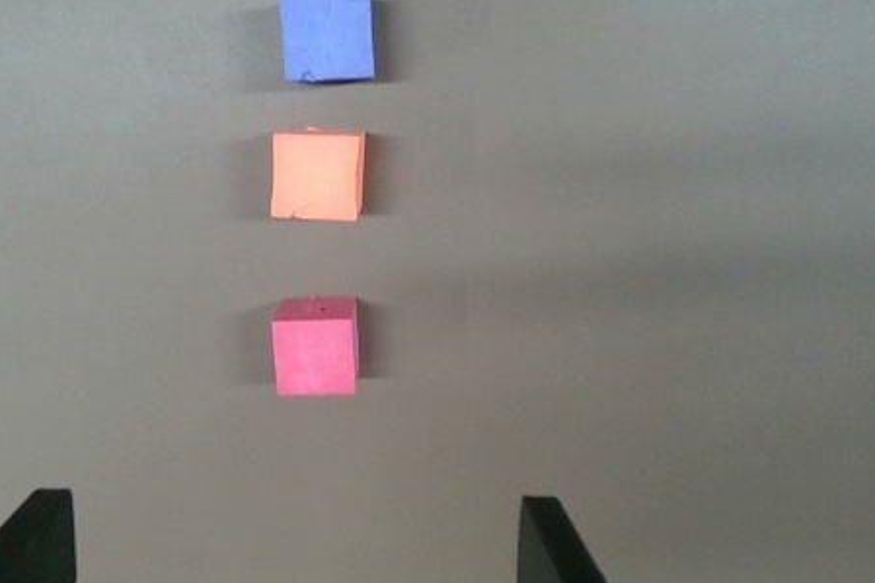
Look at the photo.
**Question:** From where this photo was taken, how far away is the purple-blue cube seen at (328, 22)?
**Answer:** approximately 0.512 meters

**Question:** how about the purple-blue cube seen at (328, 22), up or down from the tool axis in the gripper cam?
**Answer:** up

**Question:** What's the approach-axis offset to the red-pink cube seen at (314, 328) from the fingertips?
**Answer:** approximately 0.393 meters

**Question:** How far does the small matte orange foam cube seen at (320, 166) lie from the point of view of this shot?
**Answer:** approximately 0.536 meters

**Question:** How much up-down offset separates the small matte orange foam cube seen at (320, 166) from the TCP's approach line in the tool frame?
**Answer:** up 0.091 meters

